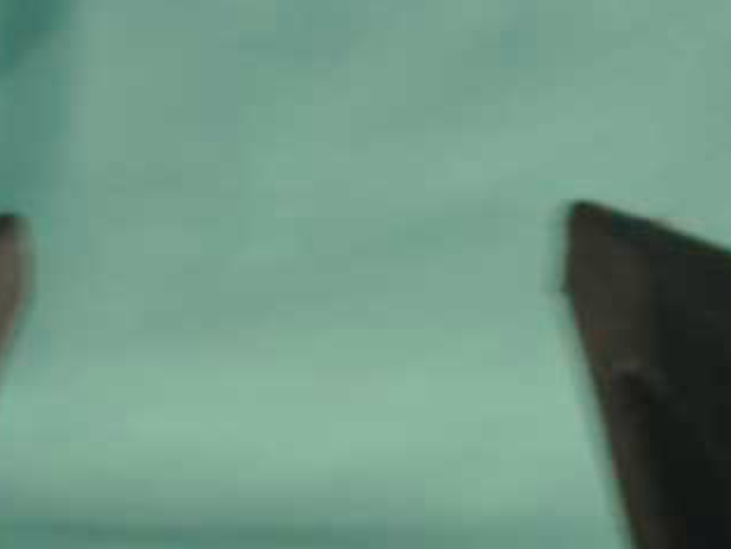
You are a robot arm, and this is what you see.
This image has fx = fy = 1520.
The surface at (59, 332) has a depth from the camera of 424 mm.
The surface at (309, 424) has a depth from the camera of 443 mm.
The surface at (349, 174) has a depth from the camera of 404 mm.
